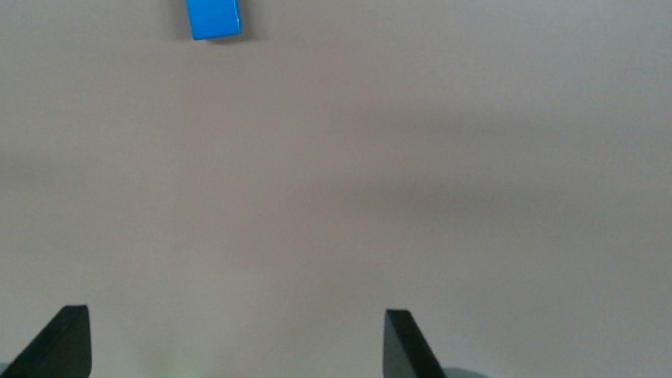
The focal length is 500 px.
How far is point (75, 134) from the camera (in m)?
0.59
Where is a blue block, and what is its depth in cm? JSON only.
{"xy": [213, 10], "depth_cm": 50.7}
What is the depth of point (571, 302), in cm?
68.5
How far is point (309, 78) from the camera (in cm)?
57.9
